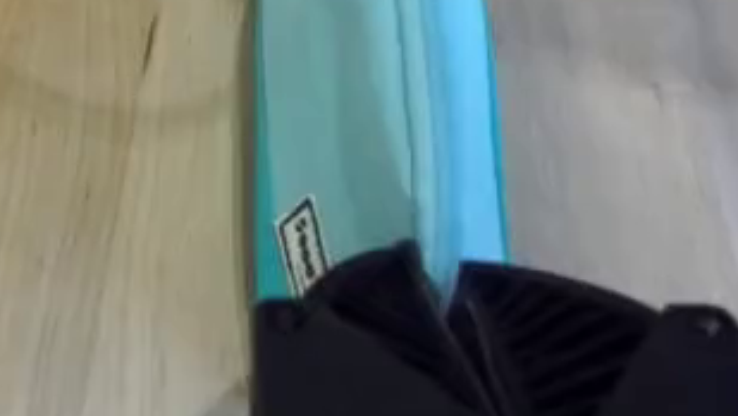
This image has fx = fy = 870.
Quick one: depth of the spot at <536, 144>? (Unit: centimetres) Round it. The depth is 35 centimetres.
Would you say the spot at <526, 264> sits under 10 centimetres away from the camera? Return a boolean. False
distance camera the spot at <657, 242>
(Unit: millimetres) I'd estimate 339 millimetres.
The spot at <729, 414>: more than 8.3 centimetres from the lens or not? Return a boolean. True
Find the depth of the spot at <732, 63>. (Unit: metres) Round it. Depth: 0.40 metres.
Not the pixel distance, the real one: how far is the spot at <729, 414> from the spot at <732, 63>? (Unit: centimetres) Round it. It comes to 31 centimetres.
